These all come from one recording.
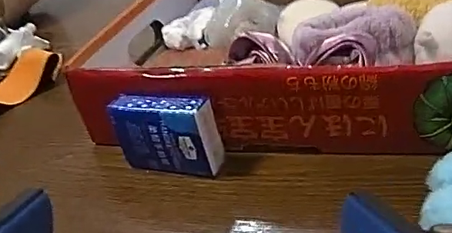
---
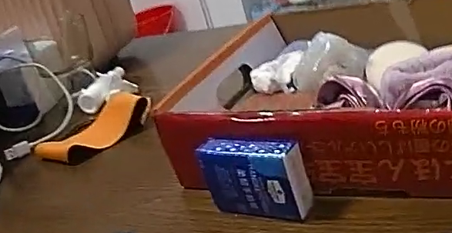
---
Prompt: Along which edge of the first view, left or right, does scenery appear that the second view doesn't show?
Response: right

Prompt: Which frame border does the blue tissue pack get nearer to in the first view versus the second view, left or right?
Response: left

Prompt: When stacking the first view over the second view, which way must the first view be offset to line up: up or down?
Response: down

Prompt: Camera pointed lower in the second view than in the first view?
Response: no

